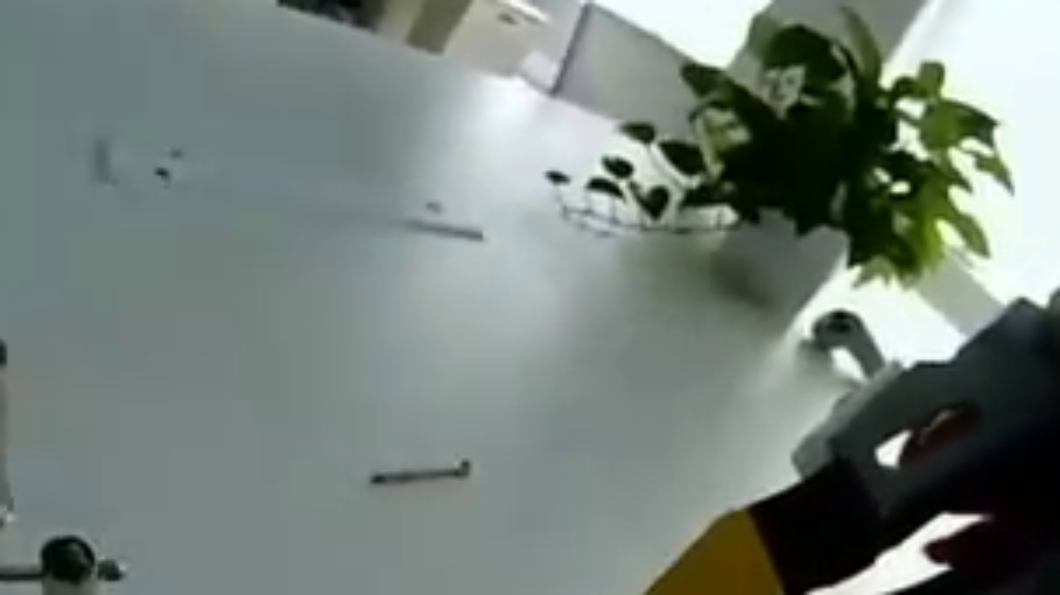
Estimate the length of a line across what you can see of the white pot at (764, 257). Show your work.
Real size: about 12.3 cm
Edges: (731, 231), (823, 281)
Size in the image = sqrt((823 - 731)^2 + (281 - 231)^2) = 105 px
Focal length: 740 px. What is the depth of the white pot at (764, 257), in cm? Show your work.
Distance from the camera = focal length * real size / size in the image = 740 * 12.3 / 105 = 86.7 cm
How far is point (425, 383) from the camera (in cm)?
37.6
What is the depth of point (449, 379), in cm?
39.0
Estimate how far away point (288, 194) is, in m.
0.463
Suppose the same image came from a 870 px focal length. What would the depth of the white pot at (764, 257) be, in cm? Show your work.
Distance from the camera = focal length * real size / size in the image = 870 * 12.3 / 105 = 101.9 cm
